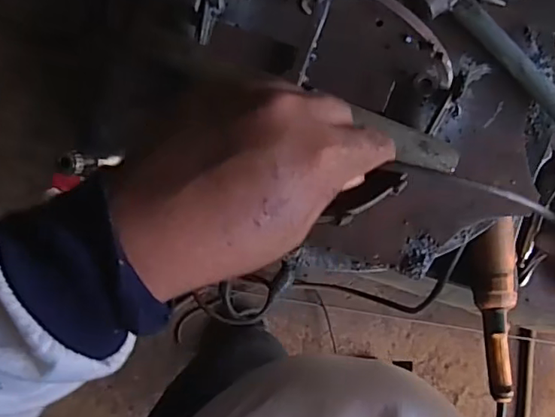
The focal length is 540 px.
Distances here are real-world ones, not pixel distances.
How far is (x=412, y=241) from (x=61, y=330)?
35.1 centimetres

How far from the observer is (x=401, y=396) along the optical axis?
0.320 meters

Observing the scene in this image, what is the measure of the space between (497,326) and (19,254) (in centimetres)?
66.4

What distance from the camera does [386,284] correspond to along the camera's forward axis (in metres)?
1.272

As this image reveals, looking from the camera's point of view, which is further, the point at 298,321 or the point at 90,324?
the point at 298,321

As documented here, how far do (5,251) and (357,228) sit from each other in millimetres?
334

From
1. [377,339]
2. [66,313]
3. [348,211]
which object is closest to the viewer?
[66,313]

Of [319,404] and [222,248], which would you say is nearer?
[222,248]

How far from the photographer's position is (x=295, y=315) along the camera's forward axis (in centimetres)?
128.9

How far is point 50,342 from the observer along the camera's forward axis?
205 millimetres

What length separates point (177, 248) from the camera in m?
0.217

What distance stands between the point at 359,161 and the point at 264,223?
2.12 inches

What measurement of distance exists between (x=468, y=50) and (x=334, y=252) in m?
0.249

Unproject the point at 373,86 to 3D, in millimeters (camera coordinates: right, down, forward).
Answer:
(77, -96, 424)

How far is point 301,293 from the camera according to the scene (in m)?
1.296

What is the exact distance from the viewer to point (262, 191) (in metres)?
0.218

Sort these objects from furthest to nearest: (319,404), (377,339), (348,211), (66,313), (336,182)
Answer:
(377,339), (348,211), (319,404), (336,182), (66,313)

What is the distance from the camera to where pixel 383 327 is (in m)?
1.258

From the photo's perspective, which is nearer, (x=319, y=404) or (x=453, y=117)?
(x=319, y=404)

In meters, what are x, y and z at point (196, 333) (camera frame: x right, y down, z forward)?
(-0.185, 0.299, 1.306)

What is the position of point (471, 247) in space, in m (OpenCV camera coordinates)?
(0.278, 0.056, 0.736)

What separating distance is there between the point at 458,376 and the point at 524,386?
0.160 meters

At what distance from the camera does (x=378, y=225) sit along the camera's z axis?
498 mm
